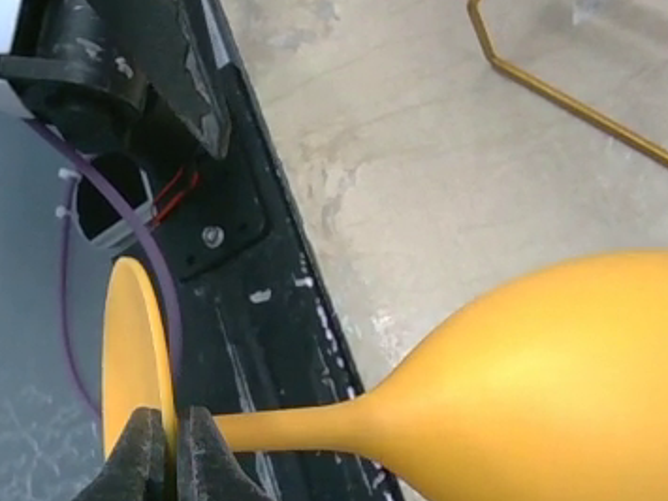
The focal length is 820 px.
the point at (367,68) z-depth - 500 millimetres
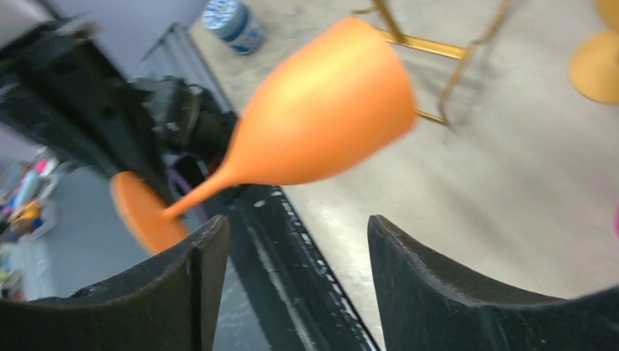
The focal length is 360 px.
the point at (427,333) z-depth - 80 millimetres
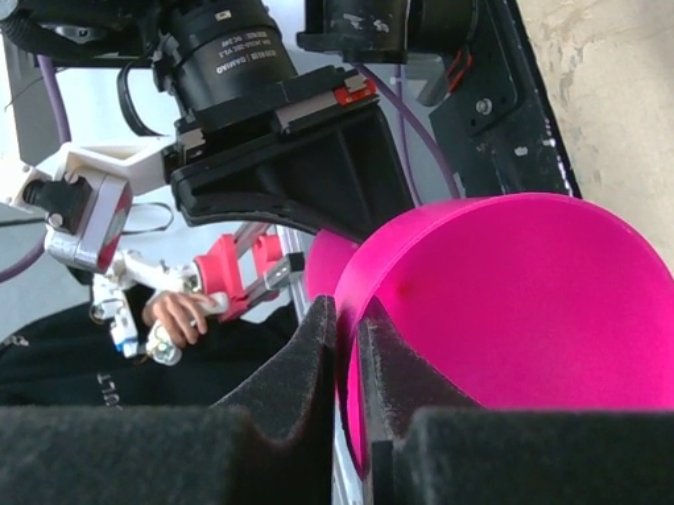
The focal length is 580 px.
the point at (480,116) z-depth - 479 millimetres
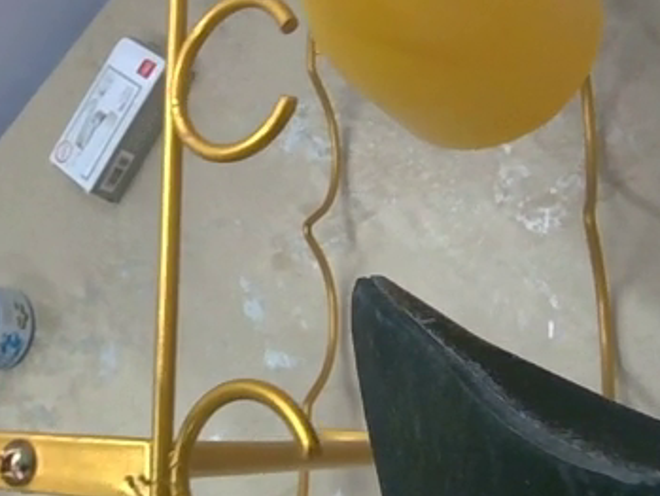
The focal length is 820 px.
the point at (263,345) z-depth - 529 millimetres
